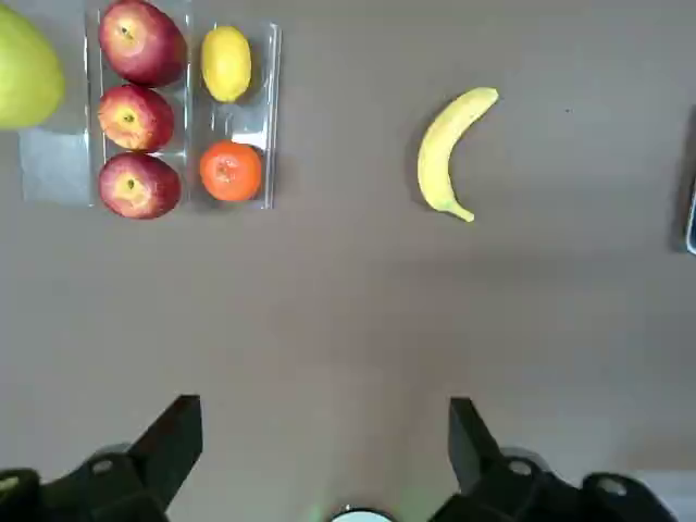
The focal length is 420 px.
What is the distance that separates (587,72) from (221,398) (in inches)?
27.44

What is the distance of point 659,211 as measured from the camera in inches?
23.16

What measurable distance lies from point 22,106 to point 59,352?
41.0cm

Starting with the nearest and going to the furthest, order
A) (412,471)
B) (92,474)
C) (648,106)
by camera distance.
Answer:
(92,474) → (648,106) → (412,471)

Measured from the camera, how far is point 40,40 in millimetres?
388

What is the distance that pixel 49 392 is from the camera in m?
0.654

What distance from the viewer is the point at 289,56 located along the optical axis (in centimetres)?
54.4

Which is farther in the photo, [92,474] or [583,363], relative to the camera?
[583,363]

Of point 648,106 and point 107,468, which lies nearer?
point 107,468

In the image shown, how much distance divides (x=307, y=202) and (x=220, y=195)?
12.8 centimetres

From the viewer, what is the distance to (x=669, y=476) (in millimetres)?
692

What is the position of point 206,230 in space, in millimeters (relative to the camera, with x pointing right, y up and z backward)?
(-204, 53, -599)

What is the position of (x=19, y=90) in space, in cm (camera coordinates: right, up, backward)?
(-28.9, 15.4, -36.6)

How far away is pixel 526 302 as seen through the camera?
0.626 metres

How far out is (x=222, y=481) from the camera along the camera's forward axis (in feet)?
2.293

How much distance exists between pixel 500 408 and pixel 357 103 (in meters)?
0.510

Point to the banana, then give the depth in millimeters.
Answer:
[435,154], 557 millimeters

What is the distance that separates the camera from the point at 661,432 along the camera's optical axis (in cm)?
67.2
